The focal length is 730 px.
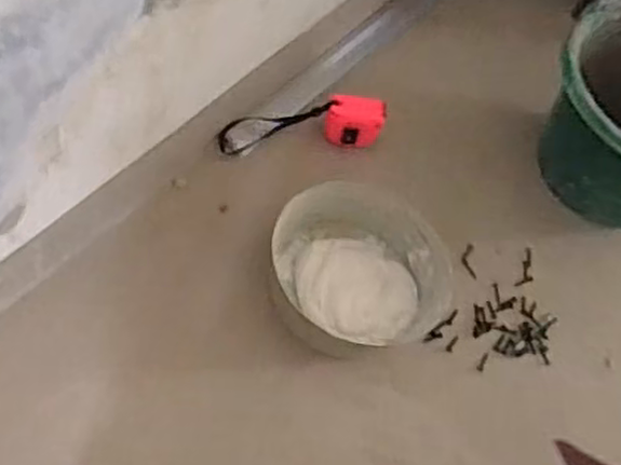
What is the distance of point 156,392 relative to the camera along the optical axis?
749 mm

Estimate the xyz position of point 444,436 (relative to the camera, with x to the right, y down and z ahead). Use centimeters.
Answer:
(13.2, 21.3, 81.7)

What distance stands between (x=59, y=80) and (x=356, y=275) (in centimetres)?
42.6

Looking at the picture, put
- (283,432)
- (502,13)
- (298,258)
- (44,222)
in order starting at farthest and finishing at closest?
(502,13)
(298,258)
(283,432)
(44,222)

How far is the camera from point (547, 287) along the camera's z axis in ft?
2.99

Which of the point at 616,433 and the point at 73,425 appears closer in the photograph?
the point at 73,425

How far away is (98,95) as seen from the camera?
1.951ft

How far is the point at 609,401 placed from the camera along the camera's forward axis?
875 millimetres

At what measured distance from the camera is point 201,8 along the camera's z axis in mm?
635

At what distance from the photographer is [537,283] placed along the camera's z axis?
0.92 meters

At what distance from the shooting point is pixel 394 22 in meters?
1.08

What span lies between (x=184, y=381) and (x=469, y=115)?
56.0 centimetres

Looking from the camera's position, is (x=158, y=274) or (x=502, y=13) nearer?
(x=158, y=274)

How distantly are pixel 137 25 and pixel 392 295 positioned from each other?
0.42 metres

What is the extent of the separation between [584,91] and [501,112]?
21.1 centimetres

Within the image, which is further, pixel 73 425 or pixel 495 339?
pixel 495 339

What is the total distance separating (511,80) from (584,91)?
0.21 m

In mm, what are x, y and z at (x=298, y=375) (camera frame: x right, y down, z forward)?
(-17, 152, 790)

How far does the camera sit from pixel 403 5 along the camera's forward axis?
1.08m

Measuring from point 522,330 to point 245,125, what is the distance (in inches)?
15.61

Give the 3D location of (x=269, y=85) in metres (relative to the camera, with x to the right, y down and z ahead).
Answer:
(-0.054, -0.182, 0.903)

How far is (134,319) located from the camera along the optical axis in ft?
2.53

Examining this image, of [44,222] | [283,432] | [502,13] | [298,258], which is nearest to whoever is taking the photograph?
[44,222]
